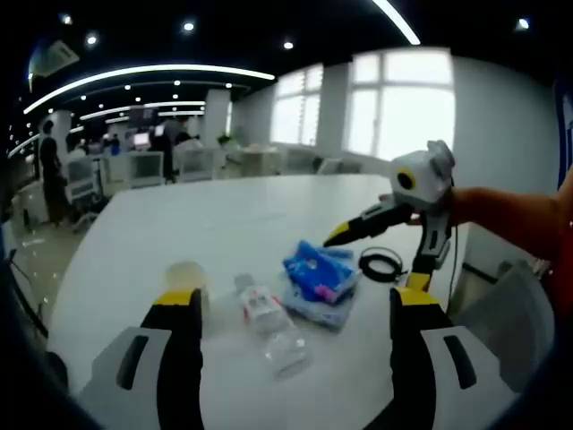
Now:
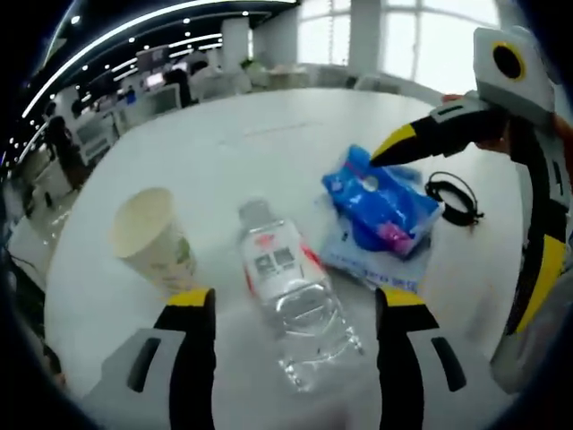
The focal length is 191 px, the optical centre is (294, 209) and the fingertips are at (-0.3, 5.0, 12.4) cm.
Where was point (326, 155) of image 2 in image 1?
[286, 242]
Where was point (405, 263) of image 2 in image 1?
[334, 307]
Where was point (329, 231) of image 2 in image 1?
[287, 290]
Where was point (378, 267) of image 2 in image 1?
[316, 309]
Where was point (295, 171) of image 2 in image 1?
[265, 255]
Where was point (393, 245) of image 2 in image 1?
[324, 297]
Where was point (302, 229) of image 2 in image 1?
[271, 288]
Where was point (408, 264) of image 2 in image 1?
[336, 308]
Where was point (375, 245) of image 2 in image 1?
[314, 298]
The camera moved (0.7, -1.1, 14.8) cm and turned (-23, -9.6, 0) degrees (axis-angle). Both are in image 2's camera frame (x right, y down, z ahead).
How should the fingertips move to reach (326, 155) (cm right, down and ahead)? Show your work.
In image 1: (286, 242)
Lens distortion: too large to triangulate
Depth by eye ≈ 32.6 cm
Right of the camera ≈ 5.7 cm
Down from the camera ≈ -9.7 cm
Offset = (right, down, depth) − fingertips = (5.7, -9.7, 32.6) − (-0.3, 5.0, 12.4) = (6.0, -14.7, 20.2) cm
Between the fingers? no
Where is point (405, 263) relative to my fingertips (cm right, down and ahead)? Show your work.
In image 1: (334, 307)
Lens distortion: too large to triangulate
Depth by eye ≈ 15.9 cm
Right of the camera ≈ 10.9 cm
Down from the camera ≈ 5.3 cm
Offset = (right, down, depth) − fingertips = (10.9, 5.3, 15.9) − (-0.3, 5.0, 12.4) = (11.2, 0.3, 3.5) cm
Between the fingers? no
